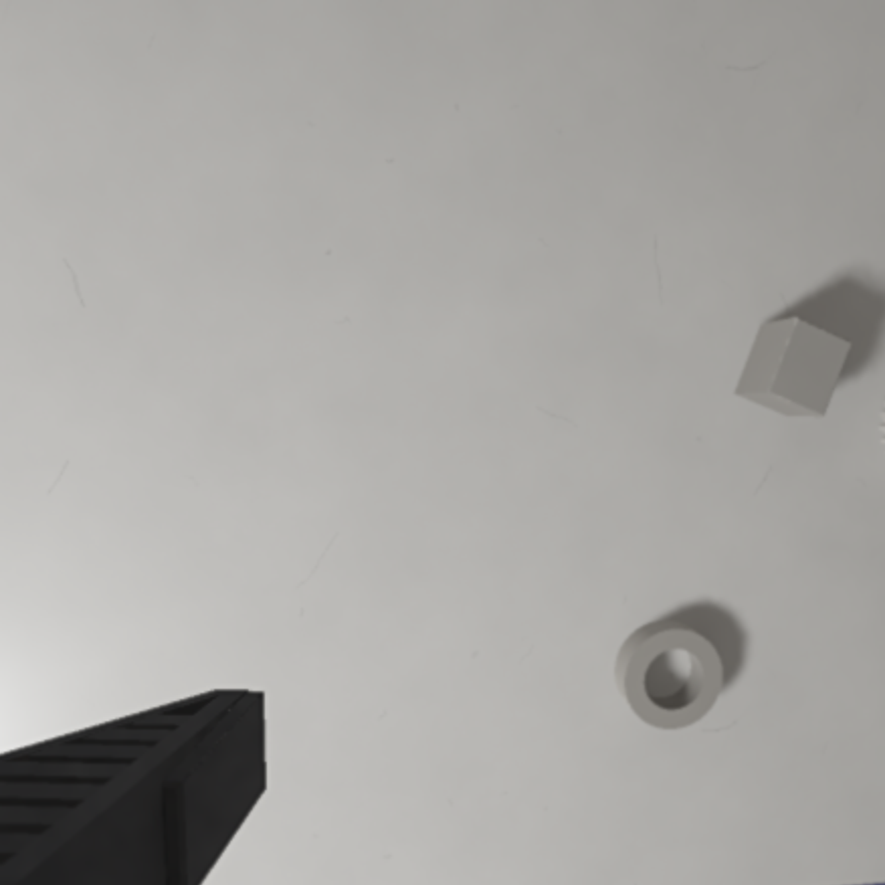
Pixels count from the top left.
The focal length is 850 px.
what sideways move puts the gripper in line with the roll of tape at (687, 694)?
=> Should be 2.5in right.
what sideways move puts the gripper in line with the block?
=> Should be 4.2in right.
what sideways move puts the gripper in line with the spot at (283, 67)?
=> Should be 5.1in left.
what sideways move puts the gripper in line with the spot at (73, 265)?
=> Should be 8.7in left.
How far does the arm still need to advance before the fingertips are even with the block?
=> The block: 11.9in.
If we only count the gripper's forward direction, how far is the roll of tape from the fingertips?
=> Approximately 12.5in.
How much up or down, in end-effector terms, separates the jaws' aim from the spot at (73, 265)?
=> Move 3.8in up.
